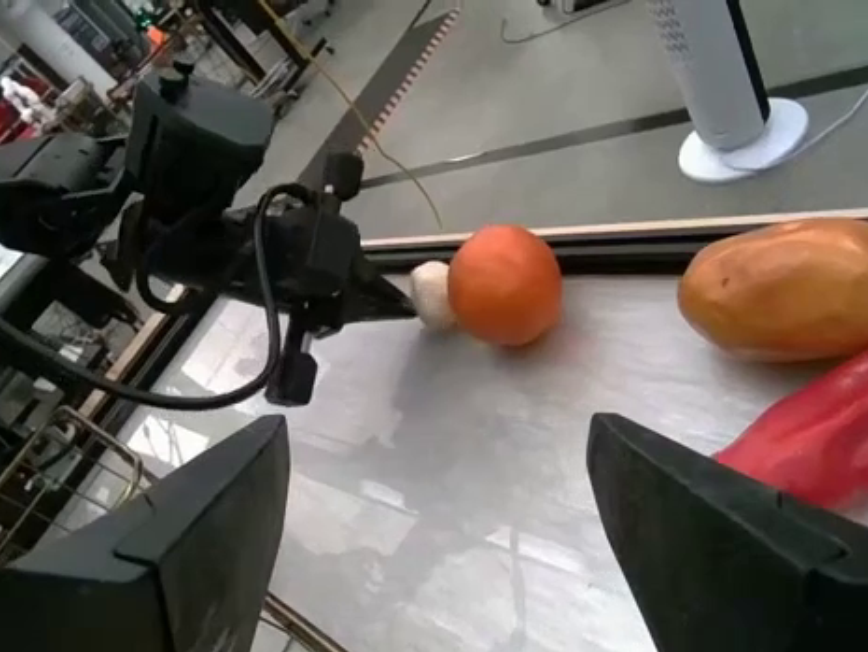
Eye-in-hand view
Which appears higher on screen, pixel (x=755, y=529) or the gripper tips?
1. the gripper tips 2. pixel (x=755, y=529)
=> 1
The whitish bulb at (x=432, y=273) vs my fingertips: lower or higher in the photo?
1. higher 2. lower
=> 1
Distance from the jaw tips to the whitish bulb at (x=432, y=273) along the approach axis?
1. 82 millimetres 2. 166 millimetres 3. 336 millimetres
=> 3
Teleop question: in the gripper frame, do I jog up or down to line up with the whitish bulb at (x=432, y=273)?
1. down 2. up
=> 1
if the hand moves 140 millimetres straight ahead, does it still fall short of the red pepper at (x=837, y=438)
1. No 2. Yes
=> 1
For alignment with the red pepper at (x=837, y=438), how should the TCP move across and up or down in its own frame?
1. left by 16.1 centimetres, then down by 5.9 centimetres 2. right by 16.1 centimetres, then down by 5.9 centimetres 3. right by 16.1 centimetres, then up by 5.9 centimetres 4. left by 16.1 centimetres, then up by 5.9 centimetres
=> 2
